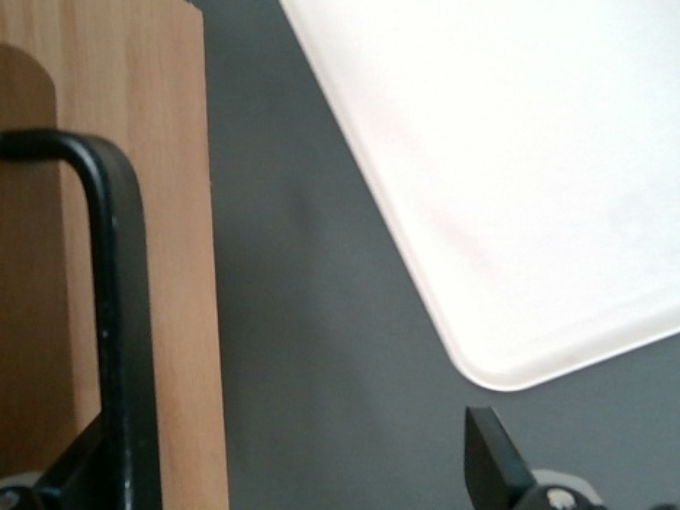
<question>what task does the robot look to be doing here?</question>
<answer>Possibly opening or closing something wooden</answer>
<question>quick check: the surface at x=29, y=294 or the surface at x=244, y=71 closer to cam?</question>
<answer>The surface at x=29, y=294</answer>
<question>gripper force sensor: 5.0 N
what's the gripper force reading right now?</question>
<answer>The gripper force reads 5.0 N.</answer>
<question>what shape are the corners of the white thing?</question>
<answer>The corner in view is rounded.</answer>
<question>the depth at the handle at x=127, y=313, in centimetres?</question>
<answer>12.1 centimetres</answer>
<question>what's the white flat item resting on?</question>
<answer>It's on a dark grey surface.</answer>
<question>Depth check: is the surface at x=330, y=362 in front of the surface at x=551, y=153 from the camera's point of view? Write 1 for yes and 0 for no.</question>
<answer>0</answer>
<question>Looking at this photo, what's the depth of the surface at x=332, y=42, in centimetres?</question>
<answer>38.4 centimetres</answer>
